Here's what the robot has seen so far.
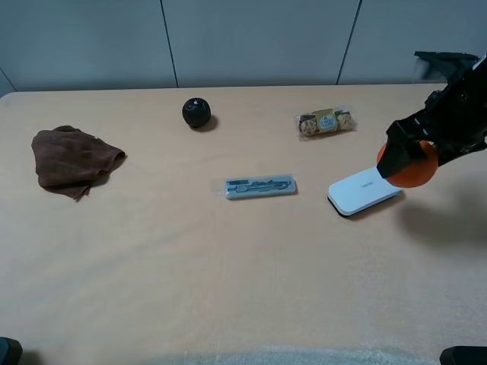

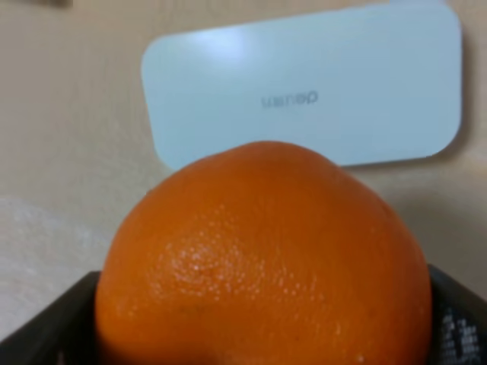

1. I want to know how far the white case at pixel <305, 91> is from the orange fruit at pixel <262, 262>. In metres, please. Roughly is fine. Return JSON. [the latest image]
{"answer_m": 0.12}
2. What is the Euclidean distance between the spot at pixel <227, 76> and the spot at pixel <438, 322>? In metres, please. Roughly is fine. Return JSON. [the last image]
{"answer_m": 0.13}
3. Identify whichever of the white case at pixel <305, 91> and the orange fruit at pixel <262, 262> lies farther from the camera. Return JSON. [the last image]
{"answer": "white case"}
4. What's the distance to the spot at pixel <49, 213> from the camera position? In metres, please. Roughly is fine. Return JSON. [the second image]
{"answer_m": 0.26}
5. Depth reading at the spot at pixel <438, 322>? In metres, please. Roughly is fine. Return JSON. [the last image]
{"answer_m": 0.09}
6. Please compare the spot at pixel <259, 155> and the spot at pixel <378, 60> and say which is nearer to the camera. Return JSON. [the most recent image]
{"answer": "spot at pixel <259, 155>"}
